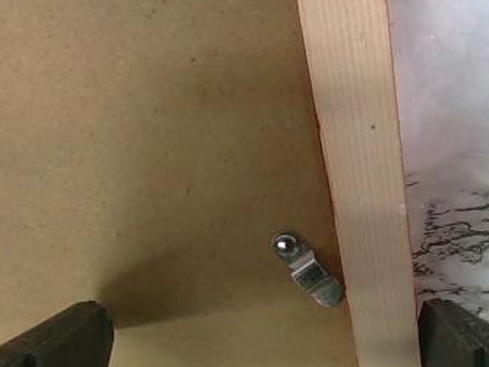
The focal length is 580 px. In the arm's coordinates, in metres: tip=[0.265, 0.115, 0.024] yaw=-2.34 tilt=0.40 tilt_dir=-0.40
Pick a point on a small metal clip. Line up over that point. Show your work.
Small metal clip: at (290, 247)
Where the gripper would land: (266, 305)
Offset right in the picture ≈ 0.007 m
Offset up in the picture ≈ 0.019 m
Picture right, in the arm's axes = (cos(yaw), sin(yaw)) = (cos(-2.34), sin(-2.34)) = (-0.696, -0.718)
Picture up, in the arm's axes = (-sin(yaw), cos(yaw)) = (0.718, -0.696)
Move = offset right × picture right + offset up × picture up = 0.007 × (-0.696, -0.718) + 0.019 × (0.718, -0.696) = (0.009, -0.018) m
Target = tip + move = (0.265, 0.115) + (0.009, -0.018) = (0.274, 0.097) m
Length of the move = √(0.009² + (-0.018)²) = 0.02012 m
Lined up to begin with (within 0.02 m)? 0.02012 ≥ 0.02, so no
